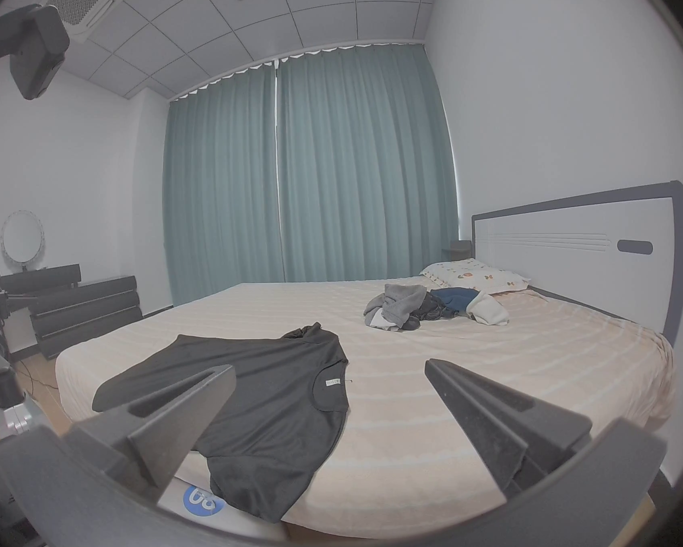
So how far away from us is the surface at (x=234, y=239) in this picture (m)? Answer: About 2.007 m
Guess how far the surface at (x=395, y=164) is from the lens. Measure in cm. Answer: About 176.9 cm
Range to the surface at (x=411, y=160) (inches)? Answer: About 69.0 in
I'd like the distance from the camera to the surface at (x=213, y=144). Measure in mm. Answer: About 1847 mm
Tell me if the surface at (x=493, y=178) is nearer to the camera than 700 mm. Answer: No
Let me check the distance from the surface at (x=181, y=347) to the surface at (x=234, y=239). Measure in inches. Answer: About 66.0 in
